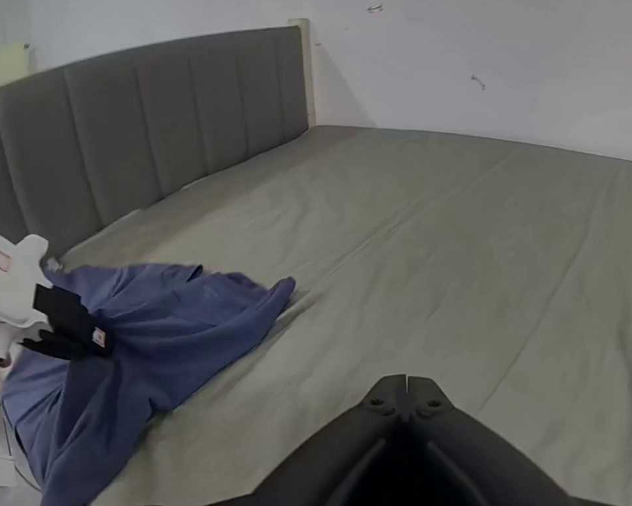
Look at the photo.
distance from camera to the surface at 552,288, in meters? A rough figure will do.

0.41 m.

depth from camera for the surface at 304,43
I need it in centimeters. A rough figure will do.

115 cm.

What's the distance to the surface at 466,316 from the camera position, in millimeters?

406 mm.

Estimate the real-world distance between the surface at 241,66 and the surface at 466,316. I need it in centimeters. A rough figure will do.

90 cm.

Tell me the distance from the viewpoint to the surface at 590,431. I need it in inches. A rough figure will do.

10 in.

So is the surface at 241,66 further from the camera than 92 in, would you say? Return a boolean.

False

